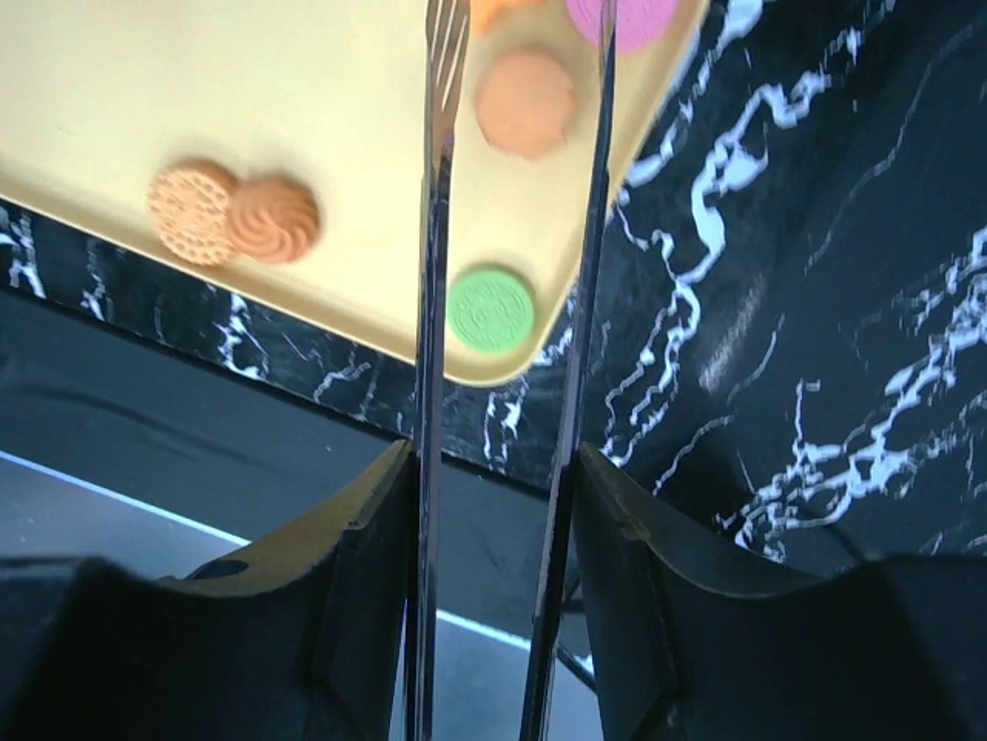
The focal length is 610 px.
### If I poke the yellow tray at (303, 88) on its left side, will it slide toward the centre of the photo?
Yes.

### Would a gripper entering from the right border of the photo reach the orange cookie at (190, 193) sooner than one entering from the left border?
No.

